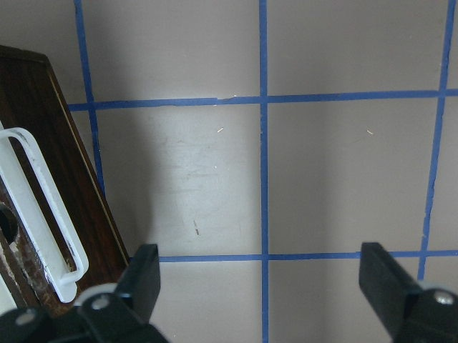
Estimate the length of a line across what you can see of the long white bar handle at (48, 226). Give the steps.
Actual size ≈ 17.6 cm
Edges: (5, 129), (76, 288)
Size in pixels = √((76 - 5)² + (288 - 129)²) = 174 px
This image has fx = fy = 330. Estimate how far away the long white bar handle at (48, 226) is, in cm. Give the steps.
Depth = focal length · actual size / size in pixels = 330 · 17.6 / 174 = 33.4 cm
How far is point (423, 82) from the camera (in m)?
0.44
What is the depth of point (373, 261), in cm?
13.1
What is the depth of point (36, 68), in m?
0.42
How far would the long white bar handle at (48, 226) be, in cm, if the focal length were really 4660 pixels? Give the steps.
Depth = focal length · actual size / size in pixels = 4660 · 17.6 / 174 = 471.4 cm
